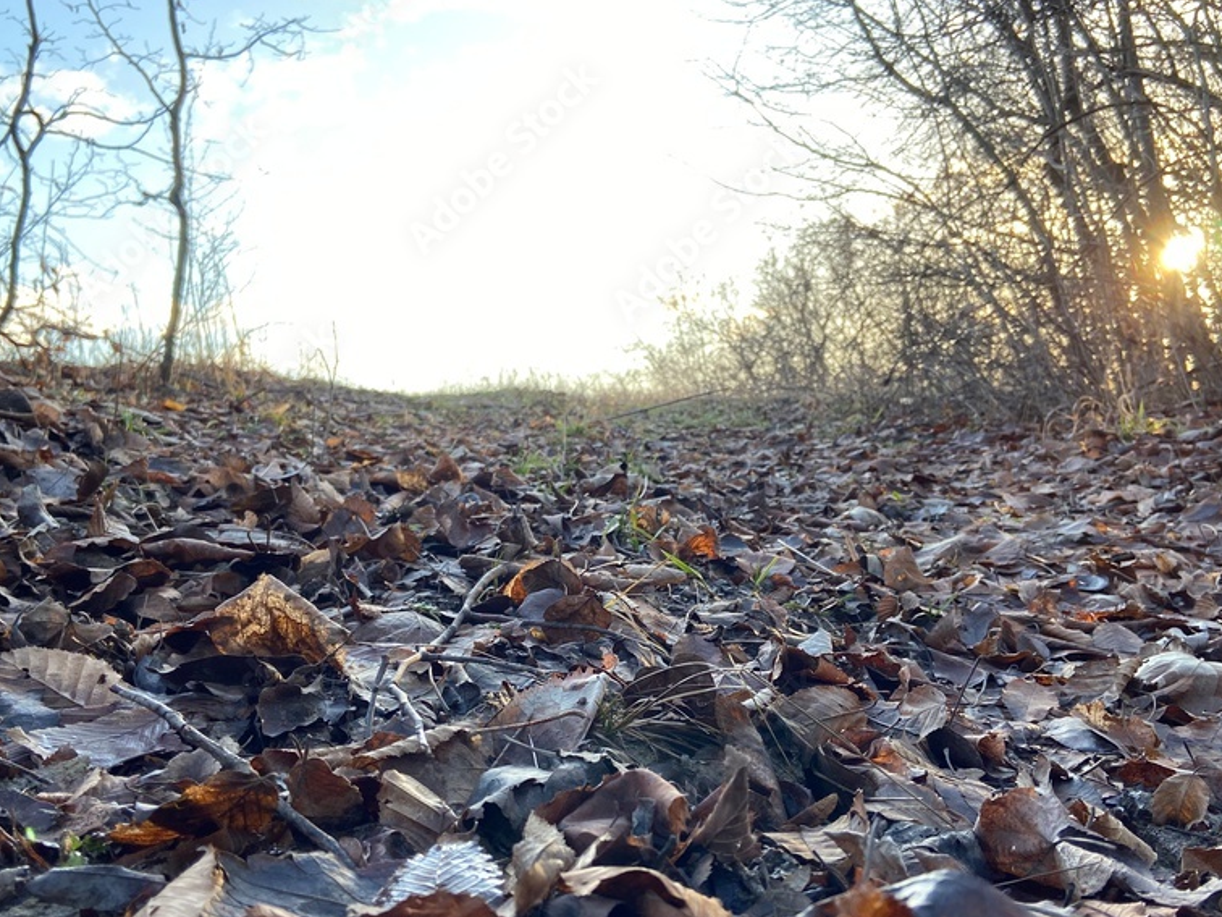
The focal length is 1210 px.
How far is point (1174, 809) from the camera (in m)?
0.54
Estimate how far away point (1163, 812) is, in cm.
54.3
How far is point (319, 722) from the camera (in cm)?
57.1
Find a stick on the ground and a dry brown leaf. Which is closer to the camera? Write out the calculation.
Stick on the ground: pixel (240, 767), depth ~ 47.8 cm
Dry brown leaf: pixel (272, 625), depth ~ 62.5 cm
Comparison: 47.8 < 62.5
Answer: stick on the ground
